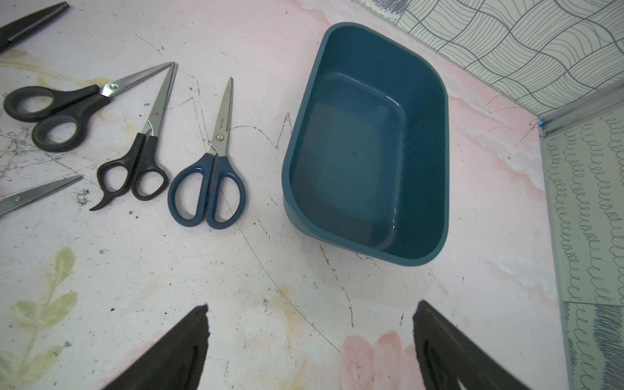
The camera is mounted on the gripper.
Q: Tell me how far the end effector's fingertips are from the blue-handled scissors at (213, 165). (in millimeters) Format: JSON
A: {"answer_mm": 177}
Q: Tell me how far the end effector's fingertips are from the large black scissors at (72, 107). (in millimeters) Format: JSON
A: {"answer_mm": 268}
